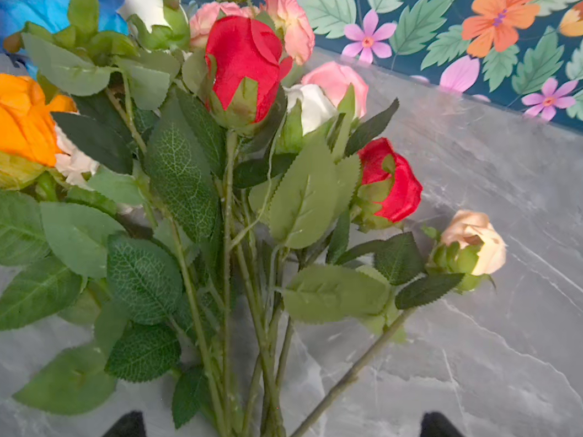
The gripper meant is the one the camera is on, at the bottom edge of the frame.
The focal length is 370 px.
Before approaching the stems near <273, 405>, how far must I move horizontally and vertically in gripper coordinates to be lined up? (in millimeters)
The sideways and vertical offset from the gripper's axis to the stems near <273, 405> is 8 mm to the left and 74 mm down.
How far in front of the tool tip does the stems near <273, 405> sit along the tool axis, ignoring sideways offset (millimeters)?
In the gripper's forward direction, the gap from the tips to the stems near <273, 405> measures 66 mm.
